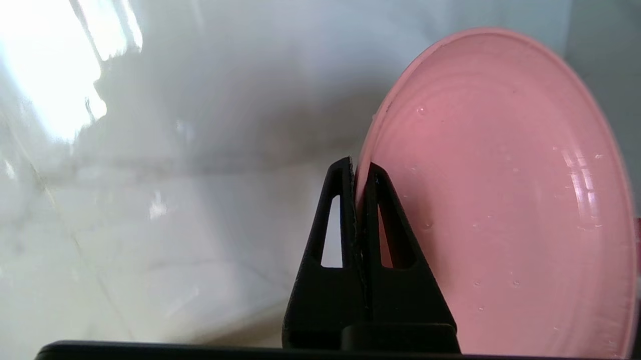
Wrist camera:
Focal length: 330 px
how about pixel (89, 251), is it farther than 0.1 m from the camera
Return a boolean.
true
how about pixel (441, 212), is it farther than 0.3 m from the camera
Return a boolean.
false
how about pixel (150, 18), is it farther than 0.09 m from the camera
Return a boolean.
true
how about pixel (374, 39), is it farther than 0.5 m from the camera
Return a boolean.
false
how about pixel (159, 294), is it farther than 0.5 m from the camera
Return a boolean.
false
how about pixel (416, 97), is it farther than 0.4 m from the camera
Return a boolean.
false
